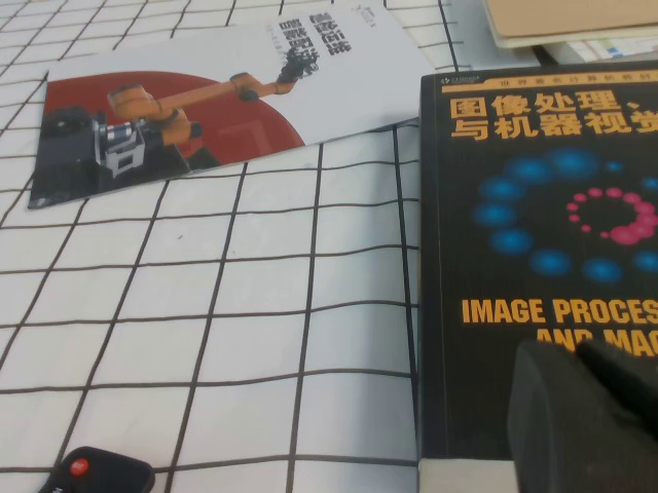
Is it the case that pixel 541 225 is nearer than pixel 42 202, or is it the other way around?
pixel 541 225

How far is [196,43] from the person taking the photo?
55.0 cm

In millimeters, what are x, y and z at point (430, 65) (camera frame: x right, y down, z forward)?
(74, -140, 467)

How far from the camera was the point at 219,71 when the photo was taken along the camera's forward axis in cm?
50.2

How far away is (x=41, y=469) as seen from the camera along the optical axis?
25.3 centimetres

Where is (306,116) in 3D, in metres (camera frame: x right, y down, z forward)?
(-0.016, -0.095, 0.434)

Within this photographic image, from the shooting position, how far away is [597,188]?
0.286 meters

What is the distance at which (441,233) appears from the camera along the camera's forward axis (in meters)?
0.280

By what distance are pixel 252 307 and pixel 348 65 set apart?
0.825ft

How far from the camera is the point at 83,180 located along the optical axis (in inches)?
16.08

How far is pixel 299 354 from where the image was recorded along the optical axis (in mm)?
279

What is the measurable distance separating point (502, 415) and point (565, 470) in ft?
0.503

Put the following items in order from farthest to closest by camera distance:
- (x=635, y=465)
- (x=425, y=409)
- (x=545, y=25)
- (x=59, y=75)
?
(x=59, y=75), (x=545, y=25), (x=425, y=409), (x=635, y=465)

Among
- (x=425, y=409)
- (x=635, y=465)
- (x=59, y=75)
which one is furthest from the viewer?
(x=59, y=75)

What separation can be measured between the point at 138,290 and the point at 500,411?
0.198 m

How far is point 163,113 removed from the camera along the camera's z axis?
461 millimetres

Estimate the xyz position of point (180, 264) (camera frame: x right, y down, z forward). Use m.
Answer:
(-0.081, 0.006, 0.337)

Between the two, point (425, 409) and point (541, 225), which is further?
point (541, 225)

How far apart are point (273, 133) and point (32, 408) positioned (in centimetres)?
22.9

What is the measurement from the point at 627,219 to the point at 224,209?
0.703ft

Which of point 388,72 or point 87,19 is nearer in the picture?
point 388,72

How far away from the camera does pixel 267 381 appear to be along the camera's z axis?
0.271 metres

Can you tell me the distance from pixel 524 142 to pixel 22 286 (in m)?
0.276
